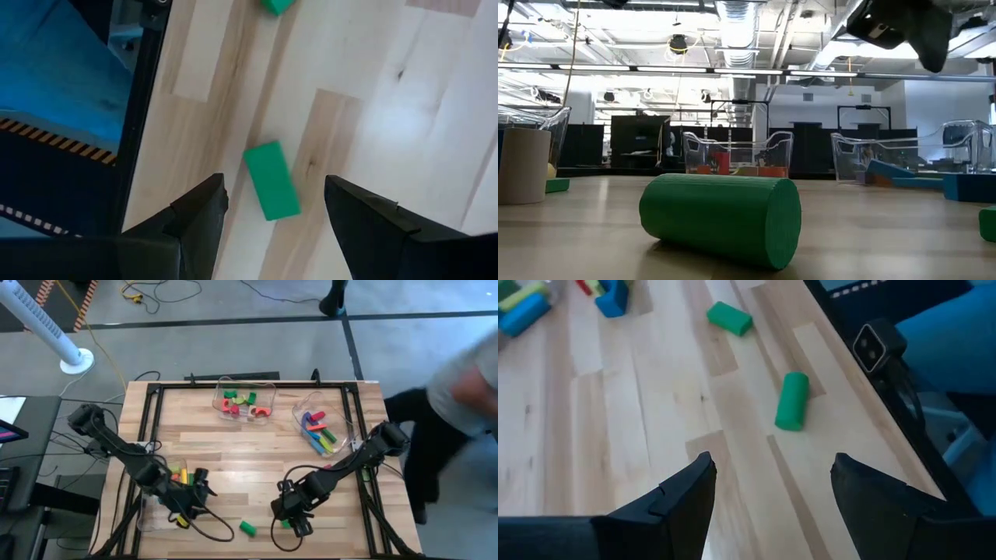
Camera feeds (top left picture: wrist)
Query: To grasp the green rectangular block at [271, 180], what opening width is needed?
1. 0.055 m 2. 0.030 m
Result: 2
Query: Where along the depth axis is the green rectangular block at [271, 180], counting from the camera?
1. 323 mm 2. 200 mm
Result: 2
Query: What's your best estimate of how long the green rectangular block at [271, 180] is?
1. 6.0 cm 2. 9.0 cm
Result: 1
